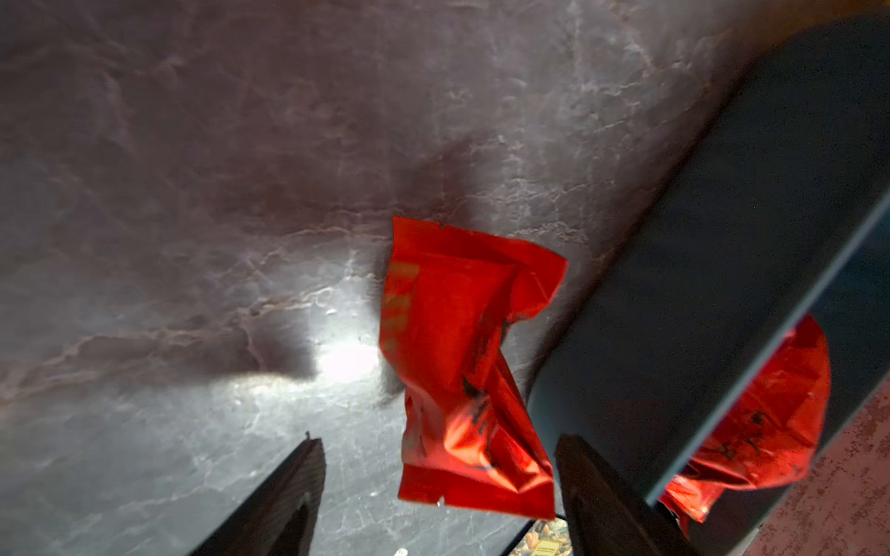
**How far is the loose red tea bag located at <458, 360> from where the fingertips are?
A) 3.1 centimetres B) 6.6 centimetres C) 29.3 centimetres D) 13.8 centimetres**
A

